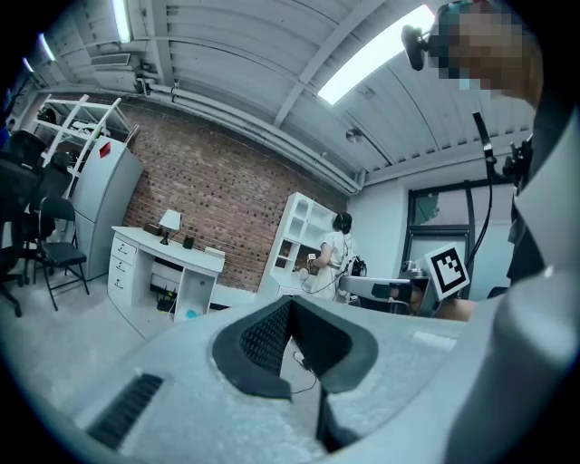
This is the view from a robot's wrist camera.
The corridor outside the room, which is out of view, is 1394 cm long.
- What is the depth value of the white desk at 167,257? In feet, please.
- 3.1 ft
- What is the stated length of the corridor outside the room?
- 1394 cm
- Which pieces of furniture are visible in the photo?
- Desk, shelving unit, folding chair, table
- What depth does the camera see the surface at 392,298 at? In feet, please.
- 0.5 ft
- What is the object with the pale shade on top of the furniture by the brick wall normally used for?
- Providing light
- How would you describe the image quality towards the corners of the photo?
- The corners are dark and the view is strongly curved by a wide-angle lens.
